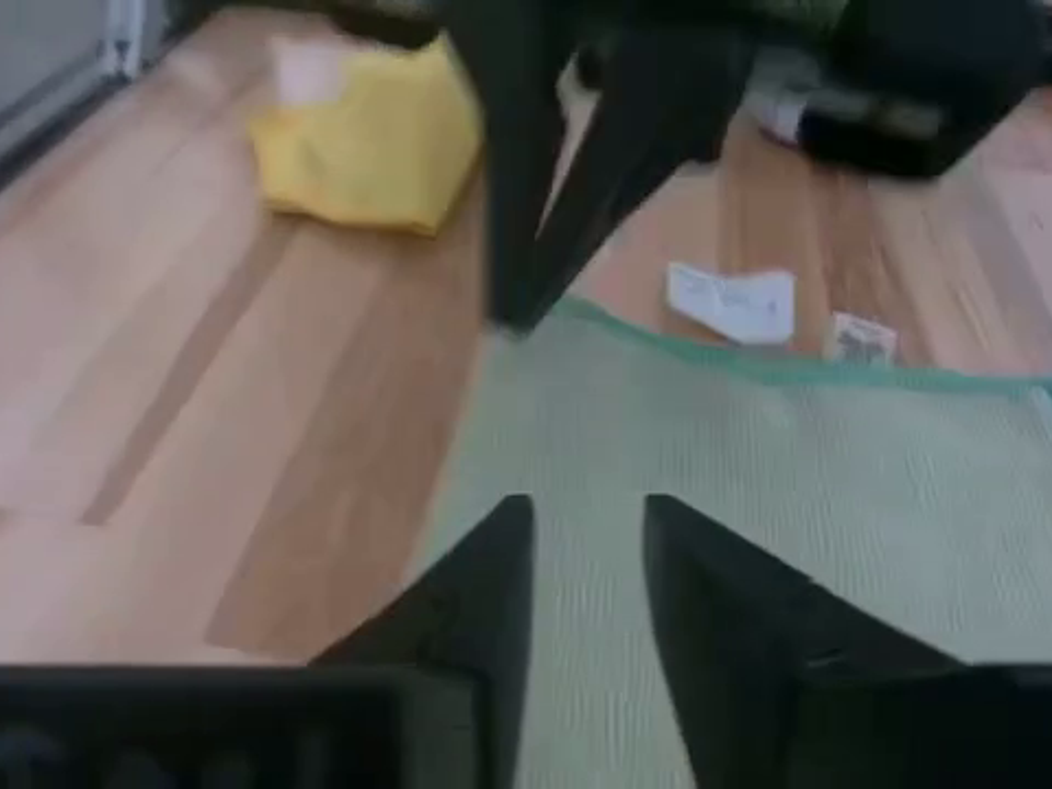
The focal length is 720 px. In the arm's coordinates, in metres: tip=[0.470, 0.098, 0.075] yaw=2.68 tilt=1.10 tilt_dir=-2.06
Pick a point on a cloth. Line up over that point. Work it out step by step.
Cloth: pixel (364, 156)
Going straight down, the gripper lands at: (545, 718)
Offset right in the image ~ -0.072 m
Offset up in the image ~ 0.213 m
Image right, in the arm's axes = (cos(yaw), sin(yaw)) = (cos(2.68), sin(2.68)) = (-0.895, 0.445)
Image up, in the arm's axes = (-sin(yaw), cos(yaw)) = (-0.445, -0.895)
Move = offset right * image right + offset up * image up = -0.072 * (-0.895, 0.445) + 0.213 * (-0.445, -0.895) = (-0.030, -0.223) m
New position = tip + move = (0.470, 0.098) + (-0.030, -0.223) = (0.440, -0.125) m
Length of the move = sqrt((-0.030)**2 + (-0.223)**2) = 0.225 m
Already lined up (within 0.02 m)? 0.225 >= 0.02, so no
